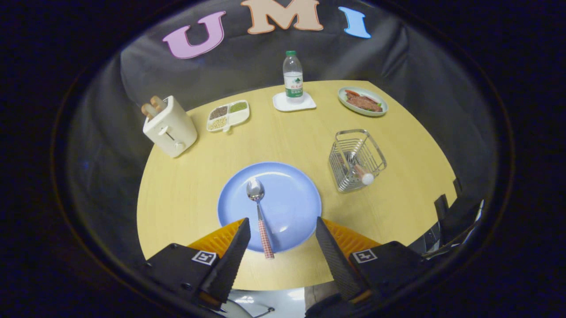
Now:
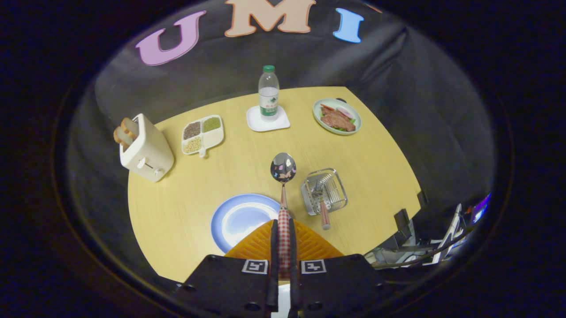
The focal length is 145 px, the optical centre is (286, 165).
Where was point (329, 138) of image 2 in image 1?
[357, 118]
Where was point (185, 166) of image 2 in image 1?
[208, 142]
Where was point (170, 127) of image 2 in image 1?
[198, 113]
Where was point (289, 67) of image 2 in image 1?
[312, 62]
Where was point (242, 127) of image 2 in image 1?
[268, 109]
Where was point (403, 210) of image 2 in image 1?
[442, 196]
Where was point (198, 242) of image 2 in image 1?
[201, 218]
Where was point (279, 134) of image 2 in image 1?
[305, 114]
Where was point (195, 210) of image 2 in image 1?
[207, 183]
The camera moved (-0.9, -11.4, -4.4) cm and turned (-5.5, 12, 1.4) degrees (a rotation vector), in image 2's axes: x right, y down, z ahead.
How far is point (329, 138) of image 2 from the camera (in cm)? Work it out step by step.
Match in image 1: (357, 118)
Lens distortion: too large to triangulate
Estimated depth ~ 48.2 cm
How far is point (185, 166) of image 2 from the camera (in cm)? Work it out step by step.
Match in image 1: (208, 142)
Lens distortion: too large to triangulate
Estimated depth ~ 37.6 cm
